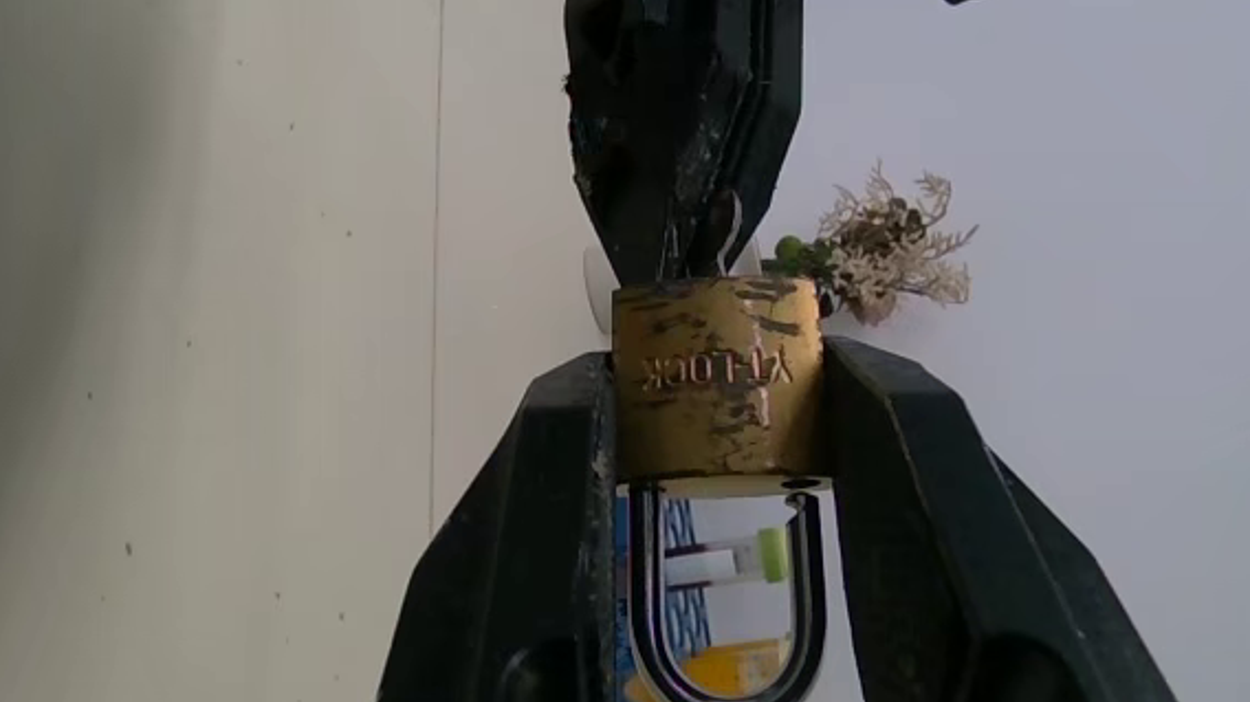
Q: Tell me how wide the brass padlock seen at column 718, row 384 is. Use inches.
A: 0.9 in.
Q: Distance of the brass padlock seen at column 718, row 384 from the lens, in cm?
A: 9.3 cm.
